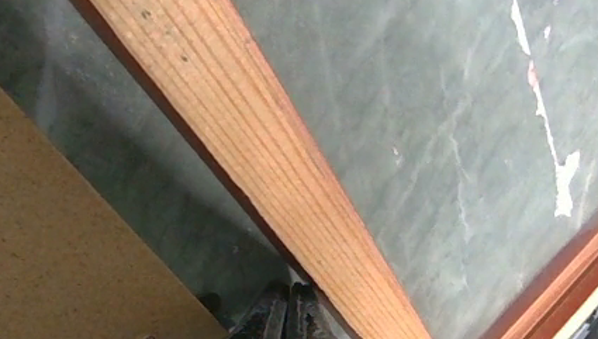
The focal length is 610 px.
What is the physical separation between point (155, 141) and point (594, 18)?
0.140m

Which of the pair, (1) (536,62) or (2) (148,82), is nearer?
(2) (148,82)

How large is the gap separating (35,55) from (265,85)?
0.124 feet

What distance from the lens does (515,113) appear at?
0.588 feet

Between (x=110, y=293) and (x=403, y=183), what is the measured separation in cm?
8.1

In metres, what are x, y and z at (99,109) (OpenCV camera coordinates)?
(-0.033, -0.010, 0.103)

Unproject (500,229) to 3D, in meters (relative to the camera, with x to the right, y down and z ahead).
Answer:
(0.069, 0.021, 0.205)

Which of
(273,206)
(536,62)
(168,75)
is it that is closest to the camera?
(168,75)

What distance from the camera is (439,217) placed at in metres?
0.179

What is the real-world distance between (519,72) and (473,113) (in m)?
0.019

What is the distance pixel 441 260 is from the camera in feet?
0.624

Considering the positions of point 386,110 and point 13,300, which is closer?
point 13,300

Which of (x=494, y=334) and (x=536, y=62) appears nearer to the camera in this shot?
(x=536, y=62)

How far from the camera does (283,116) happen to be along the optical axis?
0.381ft

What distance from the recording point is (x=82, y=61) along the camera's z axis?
0.098 meters

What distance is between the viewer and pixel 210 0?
0.325 feet

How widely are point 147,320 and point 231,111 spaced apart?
49 millimetres

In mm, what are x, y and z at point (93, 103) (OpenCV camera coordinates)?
(-34, -11, 102)

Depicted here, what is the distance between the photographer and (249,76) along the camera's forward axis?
0.109 meters

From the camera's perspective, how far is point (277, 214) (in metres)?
0.125

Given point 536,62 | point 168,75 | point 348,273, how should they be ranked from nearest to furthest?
point 168,75, point 348,273, point 536,62

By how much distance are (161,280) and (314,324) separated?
0.117ft

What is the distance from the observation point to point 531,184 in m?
0.204
